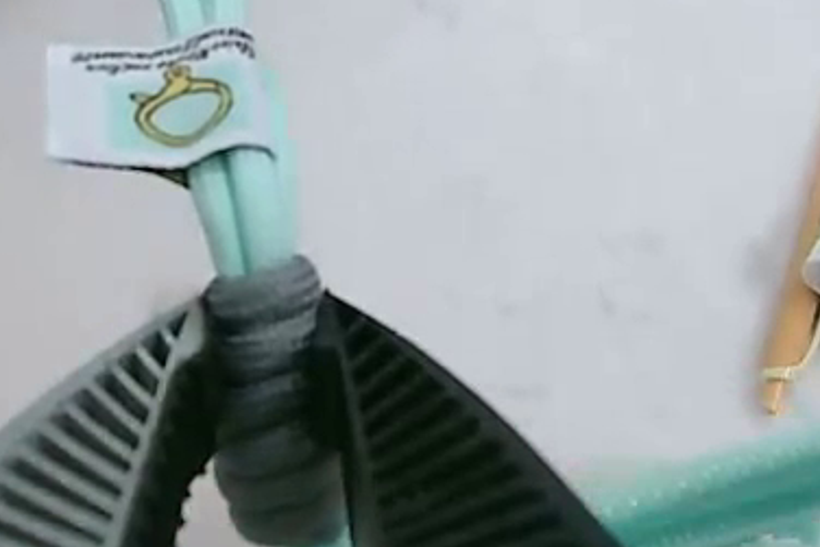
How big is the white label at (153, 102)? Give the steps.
Real span ≈ 3.0 cm
Opposite edges: (49, 113), (262, 91)
Span in the image = √((262 − 49)² + (113 − 91)²) = 214 px
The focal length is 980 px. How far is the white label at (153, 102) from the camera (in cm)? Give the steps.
Depth = focal length × real span / span in the image = 980 × 3.0 / 214 = 13.7 cm
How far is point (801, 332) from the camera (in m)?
0.34
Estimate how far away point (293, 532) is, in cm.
13.8
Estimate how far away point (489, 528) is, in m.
0.09
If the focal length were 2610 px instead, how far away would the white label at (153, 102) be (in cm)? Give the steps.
Depth = focal length × real span / span in the image = 2610 × 3.0 / 214 = 36.6 cm
